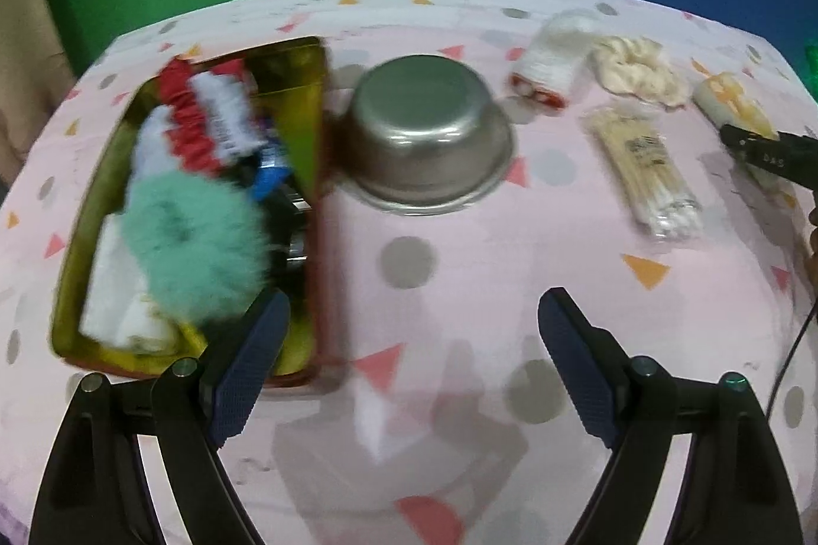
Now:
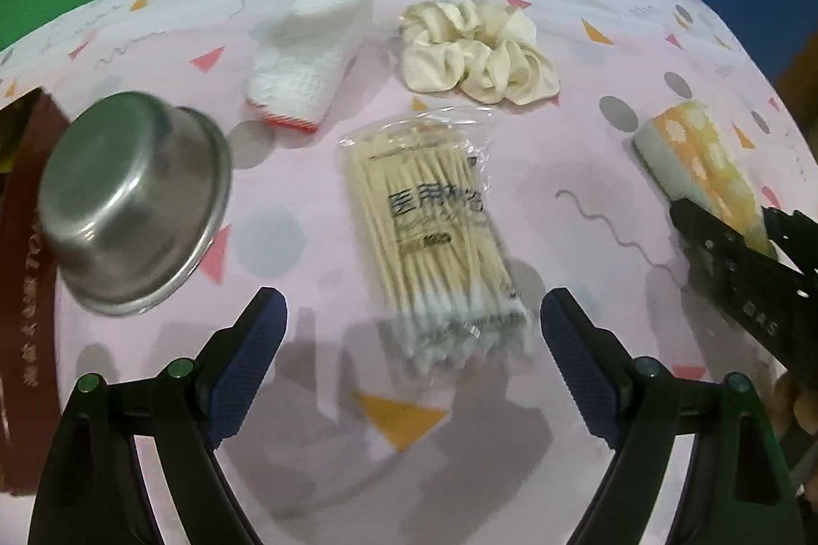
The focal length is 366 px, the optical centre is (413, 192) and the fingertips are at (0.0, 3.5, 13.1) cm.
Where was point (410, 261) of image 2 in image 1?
[647, 172]
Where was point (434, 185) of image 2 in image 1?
[649, 137]
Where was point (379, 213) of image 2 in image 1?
[623, 150]
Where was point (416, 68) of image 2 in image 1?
[611, 77]
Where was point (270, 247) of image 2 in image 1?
[557, 170]
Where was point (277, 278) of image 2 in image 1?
[566, 187]
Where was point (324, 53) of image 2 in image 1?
[576, 57]
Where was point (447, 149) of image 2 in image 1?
[645, 123]
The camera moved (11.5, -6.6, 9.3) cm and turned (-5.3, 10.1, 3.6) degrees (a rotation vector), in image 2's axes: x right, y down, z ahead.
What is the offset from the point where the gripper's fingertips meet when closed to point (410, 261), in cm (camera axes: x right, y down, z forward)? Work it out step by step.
Same point in image 1: (647, 172)
Lens distortion: too large to triangulate
Depth by eye ≈ 13.2 cm
Right of the camera = (x - centre x) * depth / focal length = (410 - 413) * 13.2 / 366 = -0.1 cm
Down from the camera = (y - centre y) * depth / focal length = (261 - 192) * 13.2 / 366 = 2.5 cm
Offset = (right, down, depth) - fingertips = (-0.1, 2.5, 13.2) - (0.0, 3.5, 13.1) = (-0.1, -1.0, 0.1) cm
Between the fingers? yes
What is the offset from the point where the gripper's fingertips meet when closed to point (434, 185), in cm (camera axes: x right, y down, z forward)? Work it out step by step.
Same point in image 1: (649, 137)
Lens distortion: too large to triangulate
Depth by eye ≈ 14.7 cm
Right of the camera = (x - centre x) * depth / focal length = (434 - 413) * 14.7 / 366 = 0.8 cm
Down from the camera = (y - centre y) * depth / focal length = (185 - 192) * 14.7 / 366 = -0.3 cm
Offset = (right, down, depth) - fingertips = (0.8, -0.3, 14.7) - (0.0, 3.5, 13.1) = (0.8, -3.8, 1.6) cm
Between the fingers? no
